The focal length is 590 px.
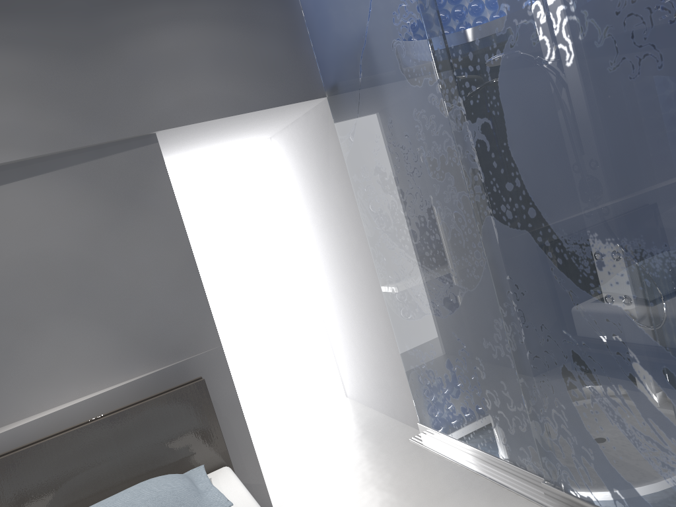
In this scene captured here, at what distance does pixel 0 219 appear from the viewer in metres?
2.58

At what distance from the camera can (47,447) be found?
7.96 feet

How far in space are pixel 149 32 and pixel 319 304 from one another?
2225mm

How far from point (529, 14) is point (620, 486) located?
1.62m

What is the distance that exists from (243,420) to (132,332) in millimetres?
718

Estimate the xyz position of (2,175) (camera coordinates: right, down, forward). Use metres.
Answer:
(-1.48, -0.34, 2.59)

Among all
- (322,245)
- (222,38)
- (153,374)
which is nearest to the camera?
(153,374)

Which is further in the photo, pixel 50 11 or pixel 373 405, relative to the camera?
pixel 373 405

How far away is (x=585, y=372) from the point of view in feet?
6.70

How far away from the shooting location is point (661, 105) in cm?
151

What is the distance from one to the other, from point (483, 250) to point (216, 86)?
1.59 m

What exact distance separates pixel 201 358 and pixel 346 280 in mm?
1185

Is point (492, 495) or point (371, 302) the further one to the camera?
point (371, 302)

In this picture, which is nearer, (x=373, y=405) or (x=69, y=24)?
(x=69, y=24)

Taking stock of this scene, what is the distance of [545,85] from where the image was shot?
1827 millimetres

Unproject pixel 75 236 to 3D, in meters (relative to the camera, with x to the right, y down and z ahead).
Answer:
(-1.21, -0.08, 2.70)

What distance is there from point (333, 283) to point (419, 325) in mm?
1057

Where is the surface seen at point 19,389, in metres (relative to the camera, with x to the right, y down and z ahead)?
(-1.41, 0.60, 2.59)

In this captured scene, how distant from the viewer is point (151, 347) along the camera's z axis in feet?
9.25

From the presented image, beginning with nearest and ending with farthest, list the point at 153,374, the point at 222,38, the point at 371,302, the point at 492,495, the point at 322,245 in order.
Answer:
the point at 492,495 → the point at 153,374 → the point at 222,38 → the point at 371,302 → the point at 322,245

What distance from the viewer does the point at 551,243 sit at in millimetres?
2002

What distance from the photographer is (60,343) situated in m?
2.66

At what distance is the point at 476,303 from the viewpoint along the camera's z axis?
253 centimetres
